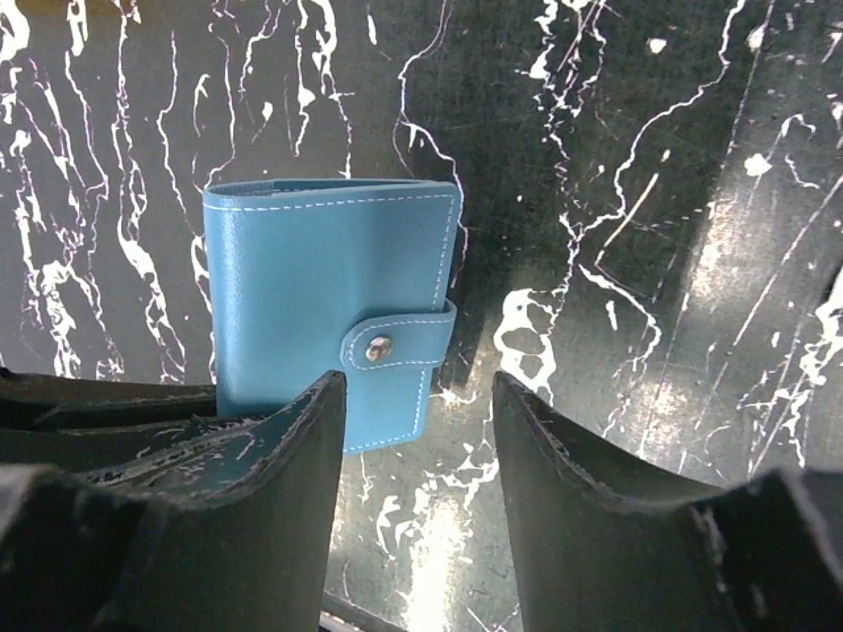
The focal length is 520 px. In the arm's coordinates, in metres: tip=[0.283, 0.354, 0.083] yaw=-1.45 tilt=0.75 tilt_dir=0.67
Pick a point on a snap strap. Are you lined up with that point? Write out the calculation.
Snap strap: at (397, 341)
Where the gripper would land if lowered vertically: (496, 331)
Gap right in the image ≈ -0.016 m
Gap up in the image ≈ 0.008 m
Image right, in the arm's axes = (cos(yaw), sin(yaw)) = (cos(-1.45), sin(-1.45)) = (0.121, -0.993)
Image up, in the arm's axes = (-sin(yaw), cos(yaw)) = (0.993, 0.121)
Move = gap right × image right + gap up × image up = -0.016 × (0.121, -0.993) + 0.008 × (0.993, 0.121) = (0.006, 0.017) m
Target = tip + move = (0.283, 0.354) + (0.006, 0.017) = (0.289, 0.371) m
Length of the move = √(0.006² + 0.017²) = 0.018 m
Lined up (within 0.02 m)? 0.018 < 0.02, so yes
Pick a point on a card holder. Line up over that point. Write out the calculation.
Card holder: at (329, 270)
Where the gripper would land if lowered vertically: (496, 331)
Gap right in the image ≈ -0.027 m
Gap up in the image ≈ 0.034 m
Image right, in the arm's axes = (cos(yaw), sin(yaw)) = (cos(-1.45), sin(-1.45)) = (0.121, -0.993)
Image up, in the arm's axes = (-sin(yaw), cos(yaw)) = (0.993, 0.121)
Move = gap right × image right + gap up × image up = -0.027 × (0.121, -0.993) + 0.034 × (0.993, 0.121) = (0.030, 0.031) m
Target = tip + move = (0.283, 0.354) + (0.030, 0.031) = (0.313, 0.385) m
Length of the move = √(0.030² + 0.031²) = 0.043 m
Lined up before the move (within 0.02 m)? 0.043 ≥ 0.02, so no
